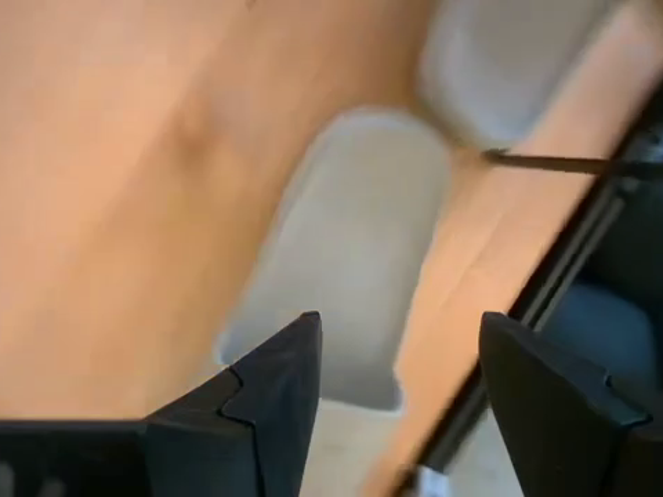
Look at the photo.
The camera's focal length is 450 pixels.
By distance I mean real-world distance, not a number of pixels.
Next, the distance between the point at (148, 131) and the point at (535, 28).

Approximately 22.6 cm.

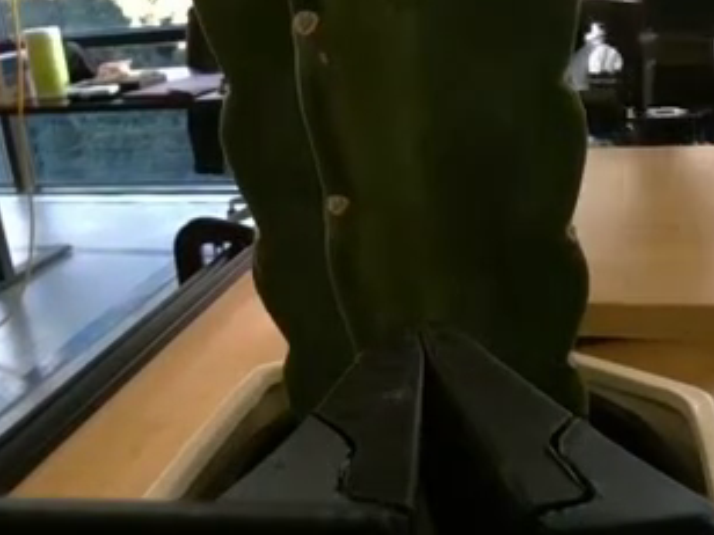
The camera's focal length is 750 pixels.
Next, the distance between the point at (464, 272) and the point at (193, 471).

Approximately 9.5 cm.

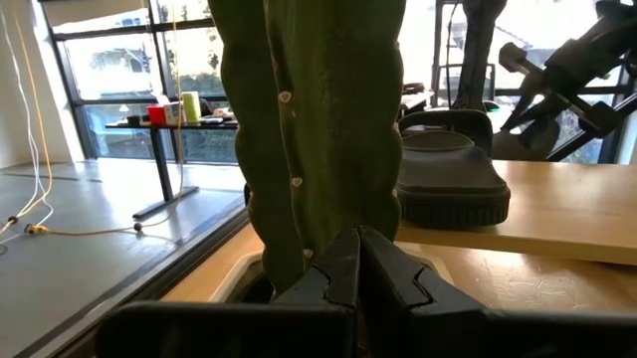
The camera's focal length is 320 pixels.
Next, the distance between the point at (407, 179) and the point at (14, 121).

Approximately 565.7 cm.

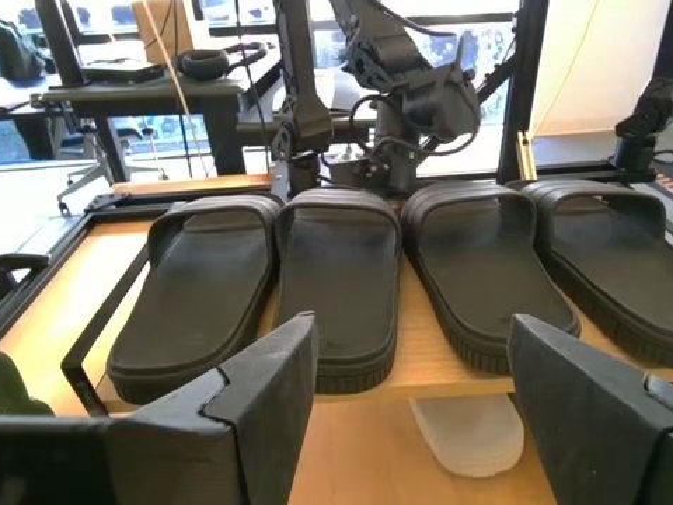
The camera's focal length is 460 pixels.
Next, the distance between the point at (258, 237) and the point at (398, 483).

Approximately 23.4 cm.

